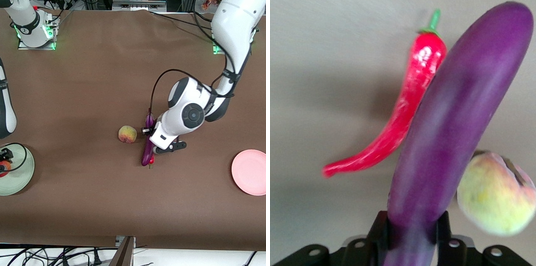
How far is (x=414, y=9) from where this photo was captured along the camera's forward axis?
0.20 metres

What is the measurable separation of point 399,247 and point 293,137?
13.7 centimetres

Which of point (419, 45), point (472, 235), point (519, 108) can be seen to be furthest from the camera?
point (472, 235)

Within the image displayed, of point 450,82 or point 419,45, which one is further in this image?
point 419,45

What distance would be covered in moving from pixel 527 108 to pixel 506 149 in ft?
0.16

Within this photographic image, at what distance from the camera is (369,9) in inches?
7.56

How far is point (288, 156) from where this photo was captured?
22.6cm

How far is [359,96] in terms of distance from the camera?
21.5 cm

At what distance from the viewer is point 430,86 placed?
0.12 metres

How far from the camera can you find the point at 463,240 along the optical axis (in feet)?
0.47

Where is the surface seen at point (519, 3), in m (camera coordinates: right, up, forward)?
(0.055, 0.061, 0.109)

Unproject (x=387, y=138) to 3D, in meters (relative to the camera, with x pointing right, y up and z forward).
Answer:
(-0.013, -0.005, 0.214)

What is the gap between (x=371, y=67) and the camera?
0.681 ft

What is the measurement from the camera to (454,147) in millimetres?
119

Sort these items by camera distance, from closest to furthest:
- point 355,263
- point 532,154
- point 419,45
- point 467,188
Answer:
point 355,263 → point 419,45 → point 467,188 → point 532,154

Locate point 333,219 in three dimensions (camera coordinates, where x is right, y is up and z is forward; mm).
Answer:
(-70, -88, 254)

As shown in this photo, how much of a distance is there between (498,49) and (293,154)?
19.3cm

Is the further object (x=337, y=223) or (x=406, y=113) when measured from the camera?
(x=337, y=223)

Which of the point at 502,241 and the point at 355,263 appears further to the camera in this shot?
the point at 502,241

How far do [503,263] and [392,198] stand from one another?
66mm

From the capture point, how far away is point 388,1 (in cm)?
19.2

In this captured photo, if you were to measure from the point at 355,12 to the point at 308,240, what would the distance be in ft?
0.73

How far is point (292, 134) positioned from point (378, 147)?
0.243ft
